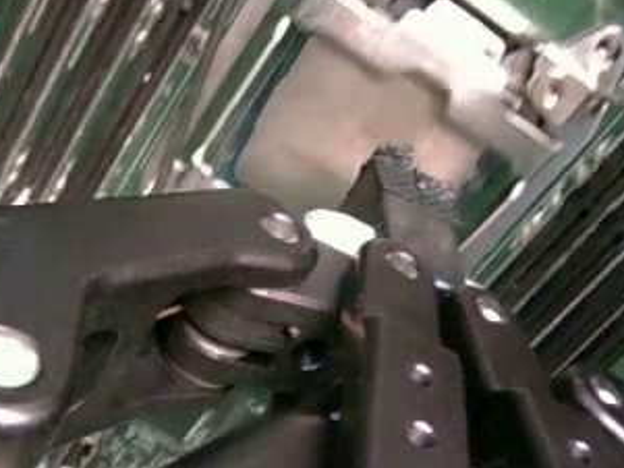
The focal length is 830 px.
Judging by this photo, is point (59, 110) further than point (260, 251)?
Yes

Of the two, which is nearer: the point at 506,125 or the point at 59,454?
the point at 506,125

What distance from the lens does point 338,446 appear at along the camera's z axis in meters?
0.081

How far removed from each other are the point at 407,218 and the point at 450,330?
27 millimetres

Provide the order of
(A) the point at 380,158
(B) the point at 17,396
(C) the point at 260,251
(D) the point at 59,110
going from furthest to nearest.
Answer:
(D) the point at 59,110 → (A) the point at 380,158 → (C) the point at 260,251 → (B) the point at 17,396

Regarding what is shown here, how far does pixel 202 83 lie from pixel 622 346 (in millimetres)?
117

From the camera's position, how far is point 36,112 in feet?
0.591

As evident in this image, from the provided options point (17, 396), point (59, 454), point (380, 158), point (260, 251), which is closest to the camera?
point (17, 396)

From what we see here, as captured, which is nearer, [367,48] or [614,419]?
[614,419]

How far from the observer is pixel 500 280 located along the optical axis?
19.1 cm

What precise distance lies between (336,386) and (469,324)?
0.029m

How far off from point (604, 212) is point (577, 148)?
0.018 metres

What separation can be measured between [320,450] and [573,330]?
129 millimetres

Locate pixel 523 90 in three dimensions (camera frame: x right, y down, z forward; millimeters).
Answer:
(43, -29, 169)

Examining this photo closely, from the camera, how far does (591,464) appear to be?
0.299 feet

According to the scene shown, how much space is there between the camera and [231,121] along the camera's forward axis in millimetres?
179

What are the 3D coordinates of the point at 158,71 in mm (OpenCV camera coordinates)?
(-32, -34, 175)

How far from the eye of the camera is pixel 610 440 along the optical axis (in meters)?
0.109

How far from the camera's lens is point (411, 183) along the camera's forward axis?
6.03 inches

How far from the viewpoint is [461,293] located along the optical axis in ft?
0.416

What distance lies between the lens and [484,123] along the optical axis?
16.4cm

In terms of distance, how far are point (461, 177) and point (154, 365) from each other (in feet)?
0.295

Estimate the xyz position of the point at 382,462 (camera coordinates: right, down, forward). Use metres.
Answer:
(0.006, 0.021, 0.074)
